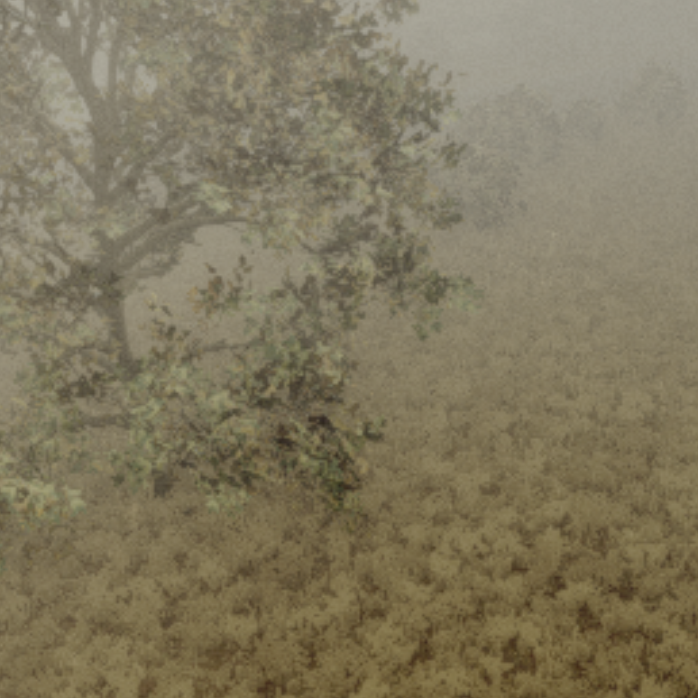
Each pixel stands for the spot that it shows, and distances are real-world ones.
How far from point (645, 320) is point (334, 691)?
525 inches

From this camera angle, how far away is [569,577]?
1373cm

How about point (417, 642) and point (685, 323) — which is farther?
point (685, 323)

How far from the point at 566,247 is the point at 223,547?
16.1 m

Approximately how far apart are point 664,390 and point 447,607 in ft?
27.0

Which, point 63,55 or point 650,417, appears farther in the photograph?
point 650,417

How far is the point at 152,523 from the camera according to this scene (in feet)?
53.6

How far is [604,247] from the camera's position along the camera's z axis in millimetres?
25669

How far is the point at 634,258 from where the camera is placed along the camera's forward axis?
25421 mm

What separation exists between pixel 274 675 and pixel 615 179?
2549cm

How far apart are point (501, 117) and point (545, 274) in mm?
12640

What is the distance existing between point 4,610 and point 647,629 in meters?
9.96

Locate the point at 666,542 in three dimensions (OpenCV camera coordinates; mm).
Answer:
(5348, 3219, 14214)

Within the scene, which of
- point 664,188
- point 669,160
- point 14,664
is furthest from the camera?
point 669,160

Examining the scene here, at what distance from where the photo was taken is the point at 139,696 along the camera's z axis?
12.9m

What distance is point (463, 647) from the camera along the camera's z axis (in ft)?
42.8

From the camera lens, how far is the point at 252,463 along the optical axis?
43.7 ft

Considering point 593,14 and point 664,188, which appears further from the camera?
point 593,14

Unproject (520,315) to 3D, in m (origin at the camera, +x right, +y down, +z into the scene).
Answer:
(4.68, -0.92, 22.95)

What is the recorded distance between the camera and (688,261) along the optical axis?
24.6m

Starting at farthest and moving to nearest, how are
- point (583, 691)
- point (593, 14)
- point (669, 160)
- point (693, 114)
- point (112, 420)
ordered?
point (593, 14)
point (693, 114)
point (669, 160)
point (112, 420)
point (583, 691)

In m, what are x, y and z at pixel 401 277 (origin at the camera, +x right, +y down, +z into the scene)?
(1.00, -1.30, 15.53)

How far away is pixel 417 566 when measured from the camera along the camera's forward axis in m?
14.4
